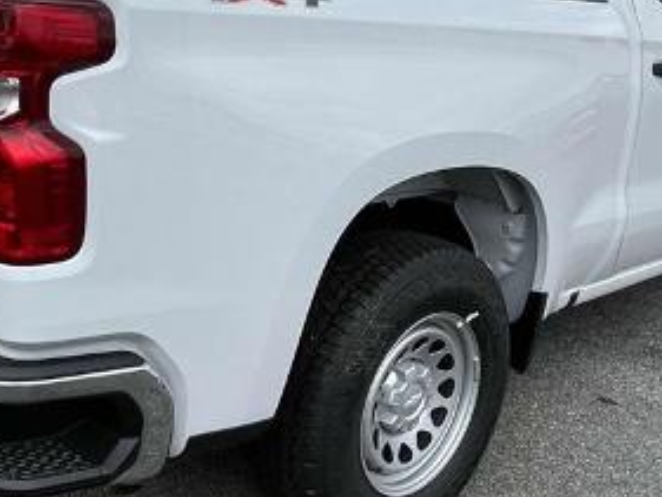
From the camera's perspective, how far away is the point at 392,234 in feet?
8.47

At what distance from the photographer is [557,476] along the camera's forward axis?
3.10 m

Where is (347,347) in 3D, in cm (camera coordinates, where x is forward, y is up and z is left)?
(232, -23, -4)

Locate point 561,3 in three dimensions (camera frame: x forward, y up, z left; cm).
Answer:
(284, 72, -67)

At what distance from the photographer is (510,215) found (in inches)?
118

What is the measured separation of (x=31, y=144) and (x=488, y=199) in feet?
5.25

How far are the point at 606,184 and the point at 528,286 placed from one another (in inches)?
17.2

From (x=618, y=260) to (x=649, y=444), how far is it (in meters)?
0.62

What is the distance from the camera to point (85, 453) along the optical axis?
6.41 ft

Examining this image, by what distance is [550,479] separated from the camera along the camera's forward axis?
3.08m

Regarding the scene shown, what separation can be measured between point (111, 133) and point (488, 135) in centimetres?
115

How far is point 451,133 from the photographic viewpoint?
95.6 inches

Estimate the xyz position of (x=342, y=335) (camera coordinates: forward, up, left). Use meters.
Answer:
(2.32, -0.20, -0.03)

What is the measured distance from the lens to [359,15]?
84.9 inches

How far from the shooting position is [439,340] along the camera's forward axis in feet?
8.87

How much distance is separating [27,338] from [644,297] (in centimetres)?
380

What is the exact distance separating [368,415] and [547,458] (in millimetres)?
956

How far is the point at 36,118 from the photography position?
5.64ft
